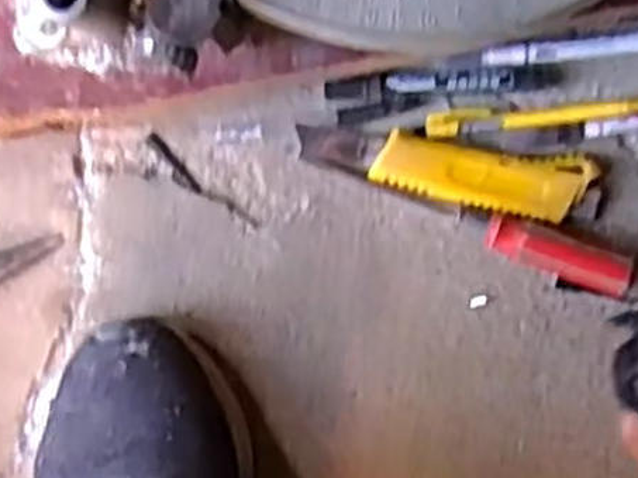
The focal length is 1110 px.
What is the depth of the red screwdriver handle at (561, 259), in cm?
64.5
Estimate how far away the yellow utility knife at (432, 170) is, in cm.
64.4
